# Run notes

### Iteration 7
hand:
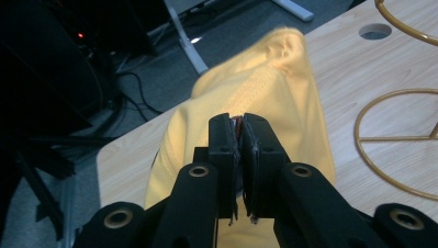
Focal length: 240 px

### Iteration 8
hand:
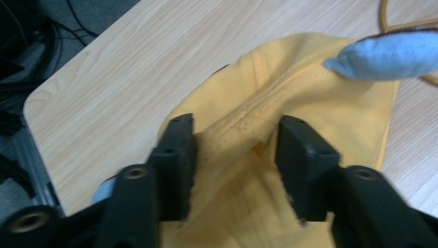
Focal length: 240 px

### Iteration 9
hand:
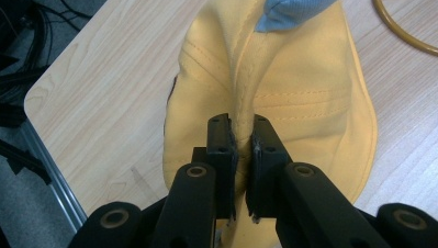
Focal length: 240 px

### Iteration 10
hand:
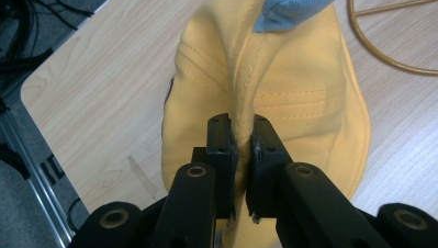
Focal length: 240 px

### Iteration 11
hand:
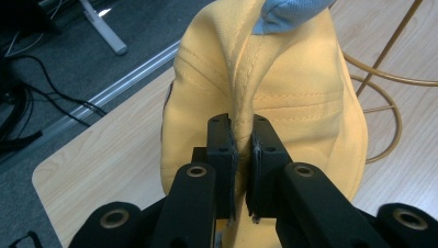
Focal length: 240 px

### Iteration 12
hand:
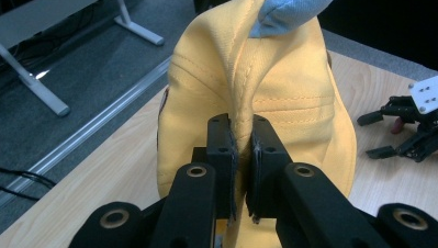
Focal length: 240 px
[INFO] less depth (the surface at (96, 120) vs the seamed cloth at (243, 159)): The seamed cloth at (243, 159)
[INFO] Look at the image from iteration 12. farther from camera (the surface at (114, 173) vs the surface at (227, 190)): The surface at (114, 173)
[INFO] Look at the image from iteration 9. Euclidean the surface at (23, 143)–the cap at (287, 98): 1363 millimeters
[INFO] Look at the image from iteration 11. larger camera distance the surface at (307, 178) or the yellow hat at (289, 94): The yellow hat at (289, 94)
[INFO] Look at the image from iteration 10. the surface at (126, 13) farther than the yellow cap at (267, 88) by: 188 millimeters
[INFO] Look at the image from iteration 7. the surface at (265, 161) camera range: 79 millimeters
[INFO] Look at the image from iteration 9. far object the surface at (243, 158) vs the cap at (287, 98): The cap at (287, 98)
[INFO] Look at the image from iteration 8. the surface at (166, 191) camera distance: 77 millimeters
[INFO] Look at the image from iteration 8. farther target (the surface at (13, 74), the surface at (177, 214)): The surface at (13, 74)
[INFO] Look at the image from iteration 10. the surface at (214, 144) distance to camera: 85 millimeters
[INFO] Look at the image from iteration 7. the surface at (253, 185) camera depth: 82 millimeters
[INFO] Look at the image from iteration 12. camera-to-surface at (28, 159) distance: 1137 millimeters
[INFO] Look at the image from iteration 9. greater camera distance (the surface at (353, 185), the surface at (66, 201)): The surface at (66, 201)
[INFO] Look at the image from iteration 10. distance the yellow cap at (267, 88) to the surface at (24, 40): 1425 millimeters
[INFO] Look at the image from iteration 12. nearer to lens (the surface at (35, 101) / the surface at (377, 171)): The surface at (377, 171)
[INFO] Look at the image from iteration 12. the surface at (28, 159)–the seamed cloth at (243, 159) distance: 1415 millimeters
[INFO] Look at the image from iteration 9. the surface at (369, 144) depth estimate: 196 millimeters
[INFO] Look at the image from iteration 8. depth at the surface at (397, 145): 199 millimeters
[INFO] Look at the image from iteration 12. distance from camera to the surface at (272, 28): 96 millimeters
